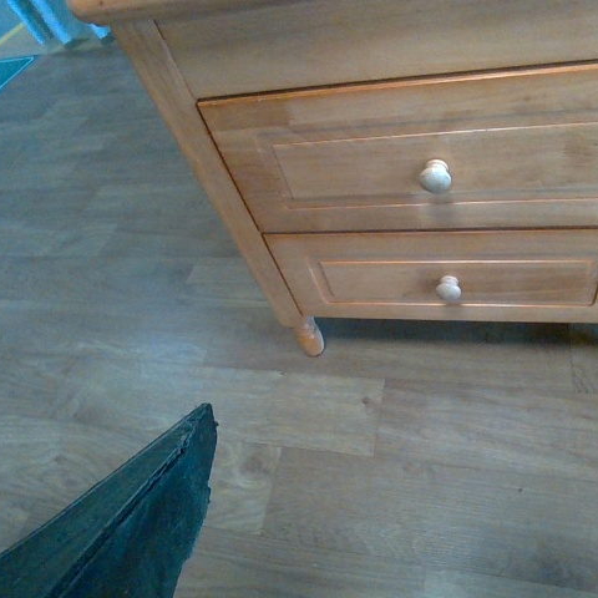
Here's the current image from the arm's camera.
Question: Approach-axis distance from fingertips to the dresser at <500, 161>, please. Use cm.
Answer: 31.1 centimetres

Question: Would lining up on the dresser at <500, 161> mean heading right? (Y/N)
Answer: Y

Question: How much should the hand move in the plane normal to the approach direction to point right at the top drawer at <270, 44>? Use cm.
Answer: left: 7.5 centimetres; up: 5.5 centimetres

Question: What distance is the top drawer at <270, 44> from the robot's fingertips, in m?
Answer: 0.321 metres

